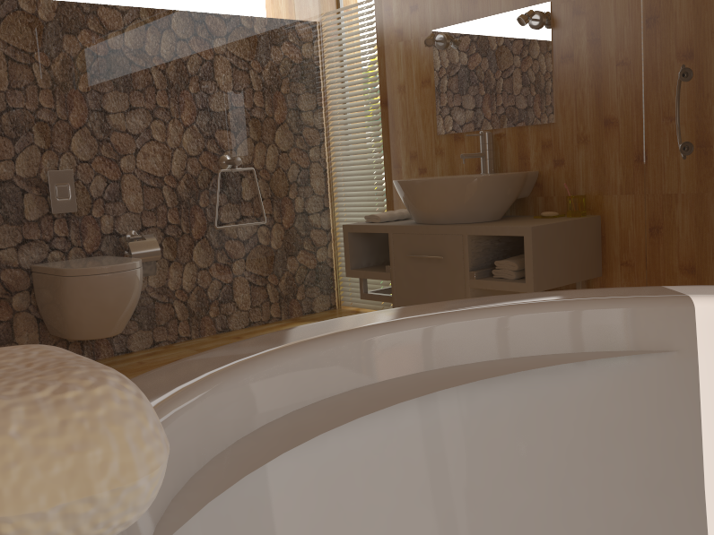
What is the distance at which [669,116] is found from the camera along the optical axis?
2464 mm

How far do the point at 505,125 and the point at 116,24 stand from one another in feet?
6.34

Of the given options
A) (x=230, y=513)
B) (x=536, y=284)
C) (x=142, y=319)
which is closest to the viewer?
(x=230, y=513)

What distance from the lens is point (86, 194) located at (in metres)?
3.76

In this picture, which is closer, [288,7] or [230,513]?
[230,513]

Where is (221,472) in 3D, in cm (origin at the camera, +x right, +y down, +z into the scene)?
(-10, 14, 56)

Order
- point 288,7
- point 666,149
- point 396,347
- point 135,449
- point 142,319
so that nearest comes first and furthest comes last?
point 135,449 < point 396,347 < point 666,149 < point 142,319 < point 288,7

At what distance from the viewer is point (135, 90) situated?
12.8 feet

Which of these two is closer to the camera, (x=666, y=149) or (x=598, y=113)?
(x=666, y=149)

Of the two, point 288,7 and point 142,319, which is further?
point 288,7

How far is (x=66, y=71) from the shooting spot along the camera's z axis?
12.0 ft

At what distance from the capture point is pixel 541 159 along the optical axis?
3674 millimetres

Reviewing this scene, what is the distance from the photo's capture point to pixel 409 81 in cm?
422

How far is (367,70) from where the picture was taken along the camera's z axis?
4.44 m

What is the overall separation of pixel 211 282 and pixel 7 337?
1.09 m

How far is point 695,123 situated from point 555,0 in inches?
50.5

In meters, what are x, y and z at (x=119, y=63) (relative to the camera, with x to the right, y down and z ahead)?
(-1.16, -1.00, 3.84)

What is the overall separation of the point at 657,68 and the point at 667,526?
192cm

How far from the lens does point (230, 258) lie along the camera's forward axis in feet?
14.2

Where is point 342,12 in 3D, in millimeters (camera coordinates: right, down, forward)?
(-89, -1518, 4739)

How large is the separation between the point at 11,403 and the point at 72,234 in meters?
3.62

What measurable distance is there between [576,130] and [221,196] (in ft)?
6.09

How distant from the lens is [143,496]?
0.32 m
